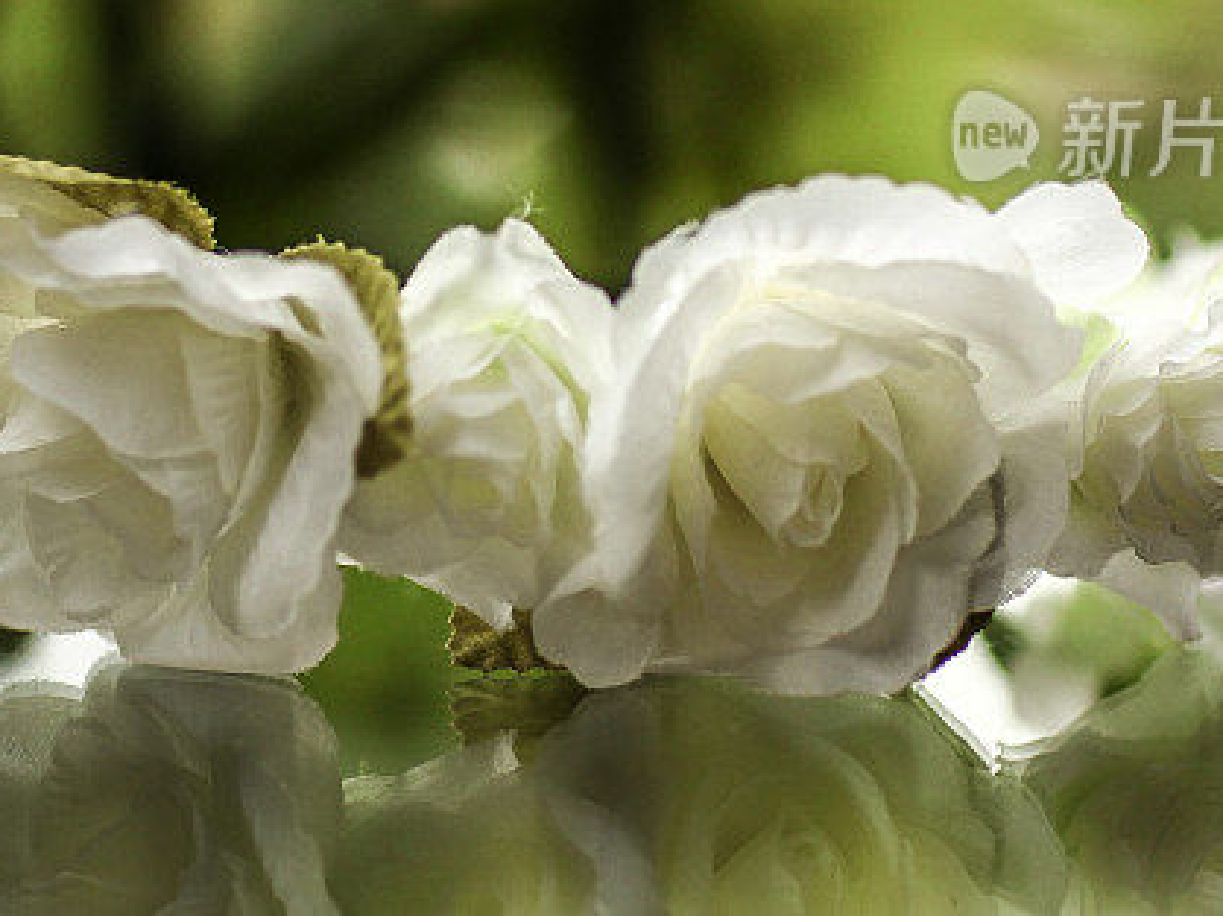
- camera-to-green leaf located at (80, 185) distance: 30.6 centimetres
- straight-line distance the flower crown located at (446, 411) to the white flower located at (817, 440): 3.2 centimetres
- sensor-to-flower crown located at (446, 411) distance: 30.5 centimetres
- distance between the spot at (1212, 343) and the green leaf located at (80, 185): 10.0 centimetres
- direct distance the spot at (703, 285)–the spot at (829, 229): 1.3 centimetres
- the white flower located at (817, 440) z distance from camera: 30.5 centimetres
